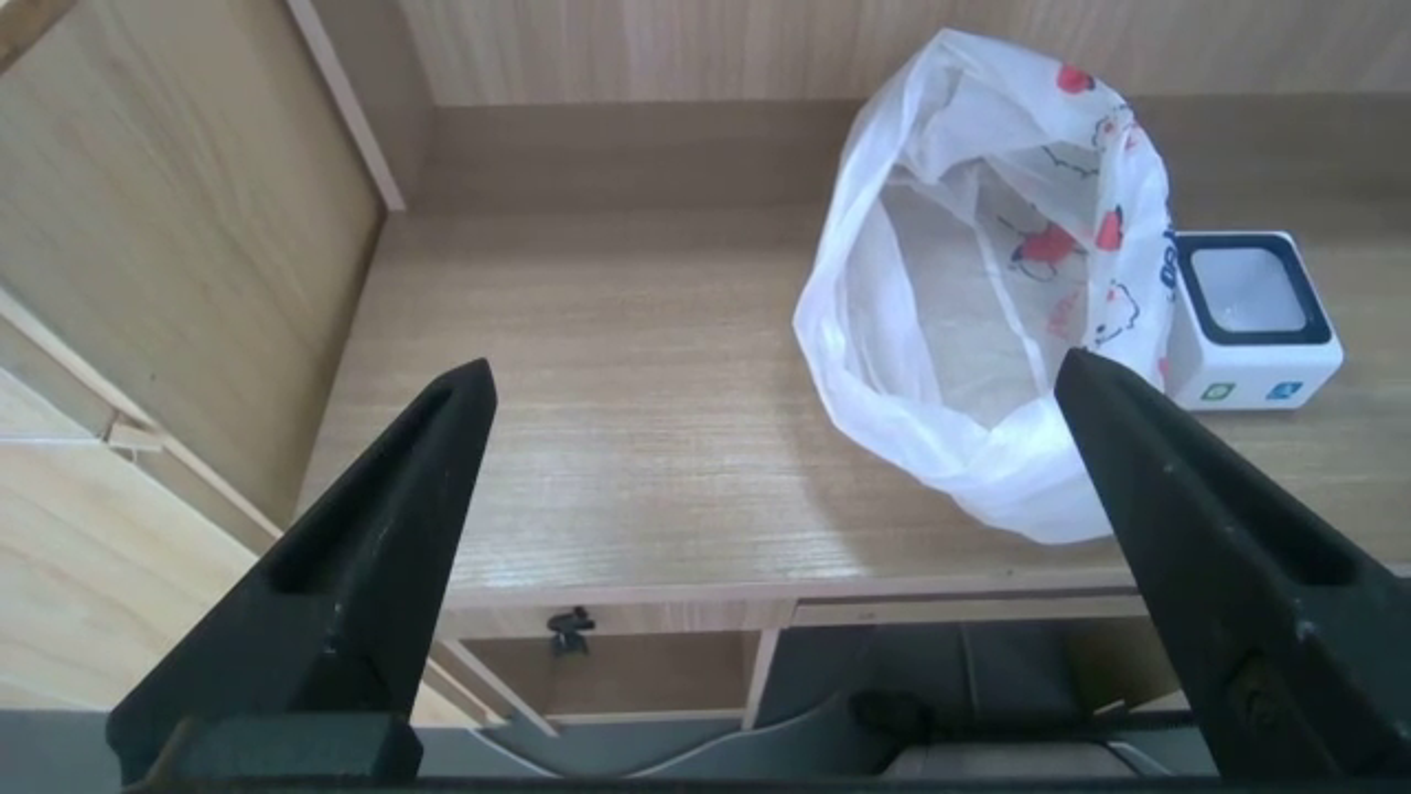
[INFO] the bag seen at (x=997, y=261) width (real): 21 centimetres
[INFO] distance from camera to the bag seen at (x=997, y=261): 57 centimetres
